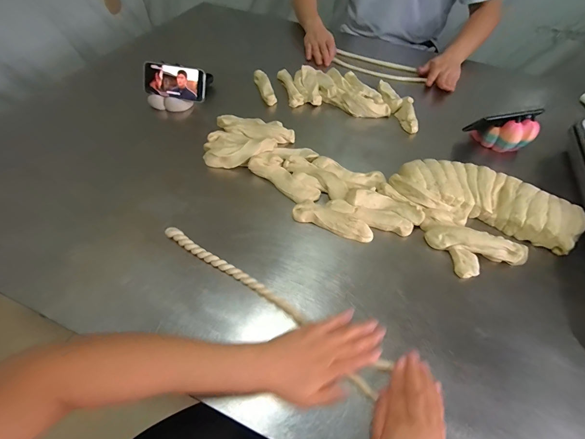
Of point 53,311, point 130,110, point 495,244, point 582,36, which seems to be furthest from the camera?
point 582,36

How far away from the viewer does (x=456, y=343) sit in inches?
16.35

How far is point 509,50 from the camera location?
1287 mm

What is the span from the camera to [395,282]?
0.466 m

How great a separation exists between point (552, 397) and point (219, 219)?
21.35 inches

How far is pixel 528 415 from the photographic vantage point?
0.368m

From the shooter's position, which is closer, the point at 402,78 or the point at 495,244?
the point at 495,244

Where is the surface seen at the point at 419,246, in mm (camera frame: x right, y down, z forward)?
(225, 48, 518)

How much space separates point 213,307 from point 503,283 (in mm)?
469

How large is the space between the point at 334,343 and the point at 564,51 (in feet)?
5.393

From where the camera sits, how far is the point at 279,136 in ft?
2.099

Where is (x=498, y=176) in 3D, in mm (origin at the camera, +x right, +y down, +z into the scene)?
(407, -85, 578)

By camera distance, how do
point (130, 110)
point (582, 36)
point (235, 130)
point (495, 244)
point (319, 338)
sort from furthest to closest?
point (582, 36)
point (130, 110)
point (235, 130)
point (495, 244)
point (319, 338)

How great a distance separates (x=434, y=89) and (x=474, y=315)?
0.673 m

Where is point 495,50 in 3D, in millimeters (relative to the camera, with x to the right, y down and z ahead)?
(904, -751, 1300)

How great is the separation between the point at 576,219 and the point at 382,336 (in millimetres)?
429

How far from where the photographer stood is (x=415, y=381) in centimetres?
36.1

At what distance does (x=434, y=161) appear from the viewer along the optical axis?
1.948 ft

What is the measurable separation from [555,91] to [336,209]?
4.831ft

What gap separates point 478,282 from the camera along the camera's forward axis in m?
0.478

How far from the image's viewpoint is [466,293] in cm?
46.5

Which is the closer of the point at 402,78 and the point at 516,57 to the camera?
the point at 402,78

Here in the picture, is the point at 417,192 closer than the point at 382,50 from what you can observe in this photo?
Yes
